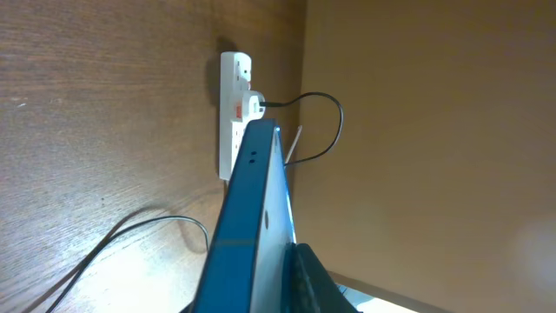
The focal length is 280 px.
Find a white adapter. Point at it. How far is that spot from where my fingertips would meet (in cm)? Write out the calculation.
Where the fingertips would meet: pixel (275, 257), depth: about 9.5 cm
White adapter: pixel (241, 109), depth: about 41.5 cm
Ahead = object depth - fingertip depth = 41.5 - 9.5 = 32.0 cm
Right of the fingertips: about -5.3 cm
Down from the fingertips: about -10.3 cm
Straight-line distance = sqrt(ahead^2 + right^2 + down^2) = sqrt(32.0^2 + (-5.3)^2 + (-10.3)^2) = 34.0 cm
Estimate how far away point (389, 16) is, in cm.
68.1
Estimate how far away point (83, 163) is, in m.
0.257
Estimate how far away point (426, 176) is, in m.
0.708
